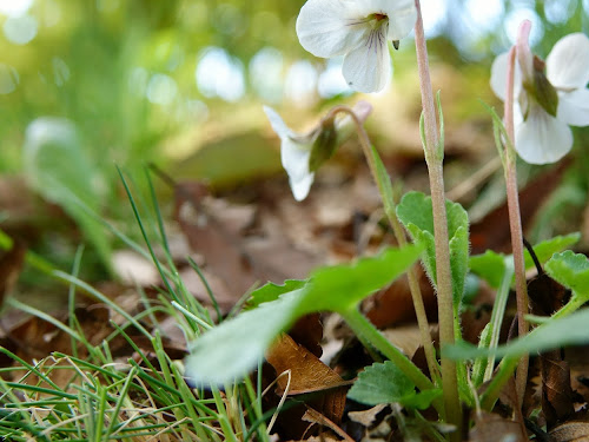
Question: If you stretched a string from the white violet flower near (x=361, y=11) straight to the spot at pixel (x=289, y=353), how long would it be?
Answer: 2.1 inches

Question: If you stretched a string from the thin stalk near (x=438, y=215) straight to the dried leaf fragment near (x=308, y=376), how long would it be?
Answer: 1.4 inches

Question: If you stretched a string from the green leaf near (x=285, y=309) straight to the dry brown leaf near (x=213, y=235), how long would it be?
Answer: 4.3 inches

